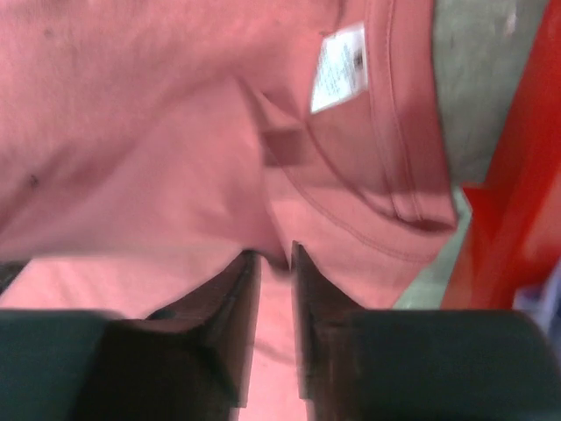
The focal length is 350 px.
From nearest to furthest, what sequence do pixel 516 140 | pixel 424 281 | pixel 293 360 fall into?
pixel 516 140
pixel 424 281
pixel 293 360

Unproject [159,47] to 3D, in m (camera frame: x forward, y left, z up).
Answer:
(0.158, 0.059, 0.074)

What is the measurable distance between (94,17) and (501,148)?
0.632 feet

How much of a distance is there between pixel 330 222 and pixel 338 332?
0.163 meters

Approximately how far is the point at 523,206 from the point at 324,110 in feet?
0.310

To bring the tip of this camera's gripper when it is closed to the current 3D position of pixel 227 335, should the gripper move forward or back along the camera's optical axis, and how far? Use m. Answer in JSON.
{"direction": "back", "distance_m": 0.080}

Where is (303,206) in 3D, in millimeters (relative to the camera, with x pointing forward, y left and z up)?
(192, -9, 1)

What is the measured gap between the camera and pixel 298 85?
0.159 meters

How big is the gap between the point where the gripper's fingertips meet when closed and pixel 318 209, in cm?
5.1

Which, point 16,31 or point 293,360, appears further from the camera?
point 293,360

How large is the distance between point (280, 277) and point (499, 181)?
0.134 meters

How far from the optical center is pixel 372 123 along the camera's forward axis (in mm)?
162

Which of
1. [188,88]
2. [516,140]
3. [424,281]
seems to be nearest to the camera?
[516,140]

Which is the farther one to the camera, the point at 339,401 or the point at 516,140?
the point at 516,140

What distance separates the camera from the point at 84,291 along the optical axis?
26.6cm

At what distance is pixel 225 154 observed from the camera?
0.547 ft

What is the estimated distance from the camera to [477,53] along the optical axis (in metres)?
0.141

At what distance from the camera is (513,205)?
0.102 metres

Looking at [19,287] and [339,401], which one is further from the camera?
[19,287]

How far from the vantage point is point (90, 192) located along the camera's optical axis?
18.2cm

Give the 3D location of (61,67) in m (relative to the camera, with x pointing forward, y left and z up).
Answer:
(0.169, 0.112, 0.070)

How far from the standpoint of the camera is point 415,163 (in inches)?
6.62

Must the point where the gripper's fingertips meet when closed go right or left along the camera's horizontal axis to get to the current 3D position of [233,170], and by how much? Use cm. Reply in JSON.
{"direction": "left", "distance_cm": 2.1}

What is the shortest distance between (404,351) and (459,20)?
14.8cm

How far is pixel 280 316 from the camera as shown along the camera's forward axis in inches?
9.55

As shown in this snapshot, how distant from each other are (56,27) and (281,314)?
207 mm

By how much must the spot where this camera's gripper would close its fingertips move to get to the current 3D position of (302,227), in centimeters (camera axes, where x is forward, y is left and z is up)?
(5.0, -1.4, 0.8)
